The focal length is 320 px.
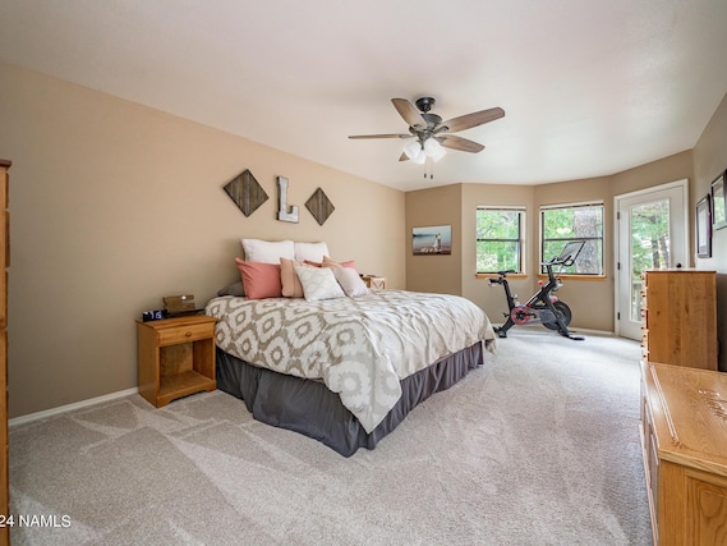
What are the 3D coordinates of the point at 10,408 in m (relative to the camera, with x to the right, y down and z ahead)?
(-2.40, 0.92, 2.29)

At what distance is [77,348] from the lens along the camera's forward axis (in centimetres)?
257

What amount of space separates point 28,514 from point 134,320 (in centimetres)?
159

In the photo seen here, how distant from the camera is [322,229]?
4.49 m

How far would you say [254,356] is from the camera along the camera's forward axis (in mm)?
2441

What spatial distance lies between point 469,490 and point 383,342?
882 mm

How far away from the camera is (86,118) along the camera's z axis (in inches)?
102

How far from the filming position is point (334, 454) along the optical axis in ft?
6.18

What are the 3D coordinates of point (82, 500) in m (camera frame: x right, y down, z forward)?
(-1.30, 1.06, 1.55)

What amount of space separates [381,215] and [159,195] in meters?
3.36

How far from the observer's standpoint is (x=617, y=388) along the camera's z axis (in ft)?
9.05

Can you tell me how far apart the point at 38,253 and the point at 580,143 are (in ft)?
16.8

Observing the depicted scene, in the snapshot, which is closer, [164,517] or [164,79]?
[164,517]

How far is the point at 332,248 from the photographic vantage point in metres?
4.65

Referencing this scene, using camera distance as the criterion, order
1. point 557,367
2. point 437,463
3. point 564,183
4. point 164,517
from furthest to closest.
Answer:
point 564,183
point 557,367
point 437,463
point 164,517

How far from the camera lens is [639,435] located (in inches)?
77.4

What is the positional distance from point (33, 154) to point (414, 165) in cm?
380

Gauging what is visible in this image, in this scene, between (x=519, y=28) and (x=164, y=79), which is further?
(x=164, y=79)

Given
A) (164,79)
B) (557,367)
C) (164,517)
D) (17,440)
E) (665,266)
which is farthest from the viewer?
(665,266)

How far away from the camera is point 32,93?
238cm

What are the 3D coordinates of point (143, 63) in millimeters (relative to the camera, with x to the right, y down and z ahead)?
(-1499, -1437, 2266)

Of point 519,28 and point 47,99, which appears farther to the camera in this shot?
point 47,99

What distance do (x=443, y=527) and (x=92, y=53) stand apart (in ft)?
11.1
